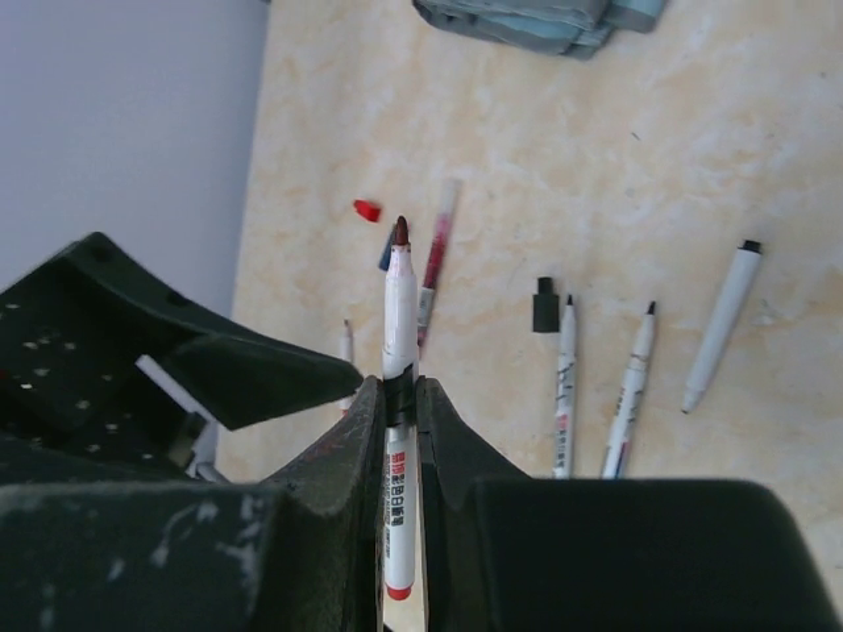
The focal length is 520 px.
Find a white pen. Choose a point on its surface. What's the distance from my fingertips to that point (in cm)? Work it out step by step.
Where the fingertips would meet: pixel (408, 390), depth ≈ 14.9 cm
White pen: pixel (747, 257), depth ≈ 22.7 cm
Ahead = object depth − fingertip depth = 22.7 − 14.9 = 7.8 cm
Right of the fingertips ≈ 14.8 cm
Down from the fingertips ≈ -4.8 cm
Distance = √(ahead² + right² + down²) = √(7.8² + 14.8² + (-4.8)²) = 17.4 cm
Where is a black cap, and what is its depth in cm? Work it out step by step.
Position in the image: (545, 302)
Edge pixels: (545, 277), (545, 332)
Apparent size = 332 − 277 = 55 px
Physical size ≈ 3.3 cm
Distance = focal length × physical size / apparent size = 520 × 3.3 / 55 = 31.2 cm
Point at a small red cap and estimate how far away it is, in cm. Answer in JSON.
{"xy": [366, 210], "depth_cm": 46.2}
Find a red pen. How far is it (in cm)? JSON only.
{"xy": [452, 184], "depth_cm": 39.4}
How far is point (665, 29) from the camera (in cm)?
27.4
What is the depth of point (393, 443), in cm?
14.8
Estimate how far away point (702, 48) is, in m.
0.258
